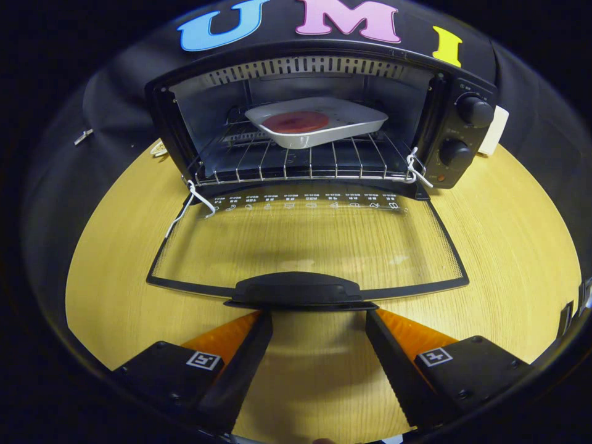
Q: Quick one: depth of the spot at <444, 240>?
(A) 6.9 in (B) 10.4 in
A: A
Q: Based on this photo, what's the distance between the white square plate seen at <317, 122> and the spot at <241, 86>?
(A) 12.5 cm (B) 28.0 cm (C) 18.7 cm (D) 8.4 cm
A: C
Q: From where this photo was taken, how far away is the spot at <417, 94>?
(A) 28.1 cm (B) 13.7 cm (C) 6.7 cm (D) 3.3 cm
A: B
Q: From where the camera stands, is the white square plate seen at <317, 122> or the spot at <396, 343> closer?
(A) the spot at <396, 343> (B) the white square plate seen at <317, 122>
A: A
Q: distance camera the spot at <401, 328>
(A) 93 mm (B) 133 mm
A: A
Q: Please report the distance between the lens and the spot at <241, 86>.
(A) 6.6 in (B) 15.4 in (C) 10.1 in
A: C
